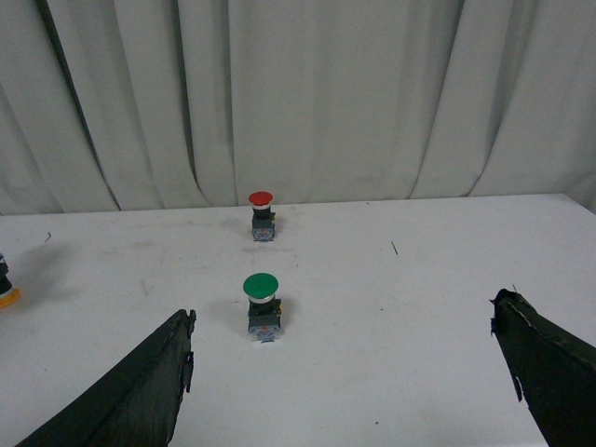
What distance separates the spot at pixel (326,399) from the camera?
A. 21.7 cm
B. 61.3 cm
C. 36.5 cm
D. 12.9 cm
C.
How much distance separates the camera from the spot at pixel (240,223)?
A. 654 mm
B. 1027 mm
A.
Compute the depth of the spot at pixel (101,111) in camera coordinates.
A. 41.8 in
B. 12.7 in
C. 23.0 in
C.
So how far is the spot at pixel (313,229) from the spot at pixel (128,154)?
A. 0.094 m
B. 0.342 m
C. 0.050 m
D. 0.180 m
B.
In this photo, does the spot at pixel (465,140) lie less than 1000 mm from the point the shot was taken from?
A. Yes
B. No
A.
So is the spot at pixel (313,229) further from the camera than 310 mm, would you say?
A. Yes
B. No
A.
